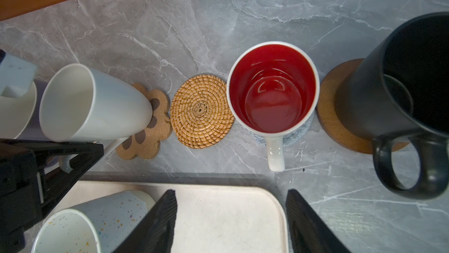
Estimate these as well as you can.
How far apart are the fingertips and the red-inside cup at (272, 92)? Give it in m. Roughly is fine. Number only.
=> 0.16
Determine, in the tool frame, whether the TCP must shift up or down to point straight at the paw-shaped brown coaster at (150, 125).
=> down
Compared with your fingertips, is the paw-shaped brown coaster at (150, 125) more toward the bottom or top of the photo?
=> Top.
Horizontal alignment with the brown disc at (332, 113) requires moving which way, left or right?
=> right
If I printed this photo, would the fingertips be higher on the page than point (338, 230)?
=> Yes.
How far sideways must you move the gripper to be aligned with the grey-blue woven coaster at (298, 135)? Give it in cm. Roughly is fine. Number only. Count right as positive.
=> +9
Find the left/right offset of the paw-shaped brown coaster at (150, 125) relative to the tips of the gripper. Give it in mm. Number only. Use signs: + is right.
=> -131
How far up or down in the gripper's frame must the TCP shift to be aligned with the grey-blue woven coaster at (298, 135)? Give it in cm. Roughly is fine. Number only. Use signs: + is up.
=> -5
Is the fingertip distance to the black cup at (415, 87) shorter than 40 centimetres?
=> Yes.
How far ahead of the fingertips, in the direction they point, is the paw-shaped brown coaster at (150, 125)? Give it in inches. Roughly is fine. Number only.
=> 7
